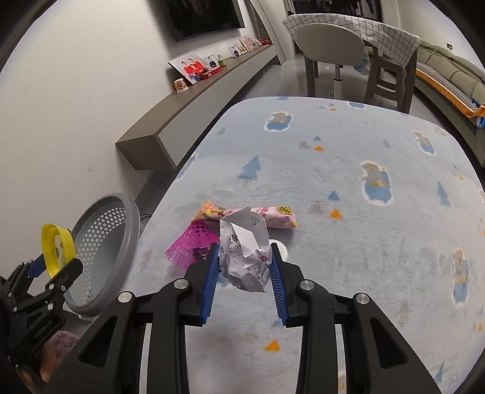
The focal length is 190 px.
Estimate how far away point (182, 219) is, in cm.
27.0
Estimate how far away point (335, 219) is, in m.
0.214
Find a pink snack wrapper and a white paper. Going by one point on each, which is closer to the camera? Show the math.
Pink snack wrapper: pixel (276, 216), depth ≈ 20.4 cm
White paper: pixel (245, 251), depth ≈ 10.3 cm
Compare the depths: 10.3 < 20.4
Answer: white paper
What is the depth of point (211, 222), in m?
0.248
